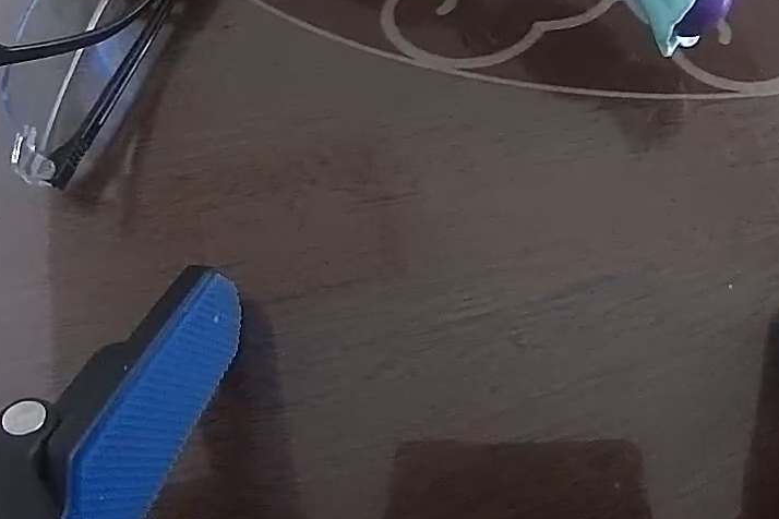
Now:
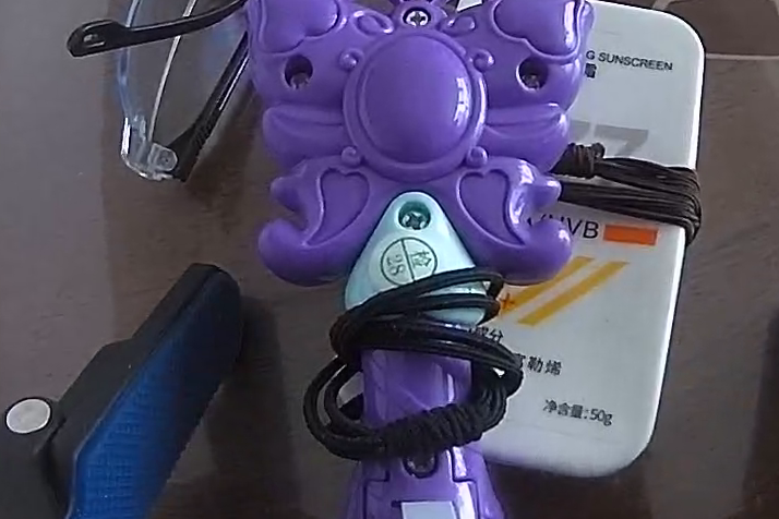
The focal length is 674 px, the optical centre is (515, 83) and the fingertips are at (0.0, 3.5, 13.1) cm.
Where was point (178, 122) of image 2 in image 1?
[63, 134]
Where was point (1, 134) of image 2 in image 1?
out of view
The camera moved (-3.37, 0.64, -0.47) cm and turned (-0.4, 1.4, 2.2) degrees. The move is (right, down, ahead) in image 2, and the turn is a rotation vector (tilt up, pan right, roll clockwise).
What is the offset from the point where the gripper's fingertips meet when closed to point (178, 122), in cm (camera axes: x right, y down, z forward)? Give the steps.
In image 1: (63, 134)
Lens distortion: too large to triangulate
Depth: about 13.8 cm
Right of the camera: about -7.6 cm
Down from the camera: about 0.9 cm
Offset = (right, down, depth) - fingertips = (-7.6, 0.9, 13.8) - (0.0, 3.5, 13.1) = (-7.6, -2.6, 0.7) cm
If I closed now, would that point be between the fingertips? no
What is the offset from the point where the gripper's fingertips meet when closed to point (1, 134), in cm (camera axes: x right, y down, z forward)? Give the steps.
In image 1: out of view, so can't triangulate
Depth: about 13.6 cm
Right of the camera: about -13.2 cm
Down from the camera: about 1.3 cm
Offset = (right, down, depth) - fingertips = (-13.2, 1.3, 13.6) - (0.0, 3.5, 13.1) = (-13.2, -2.2, 0.5) cm
If I closed now, would that point be between the fingertips? no
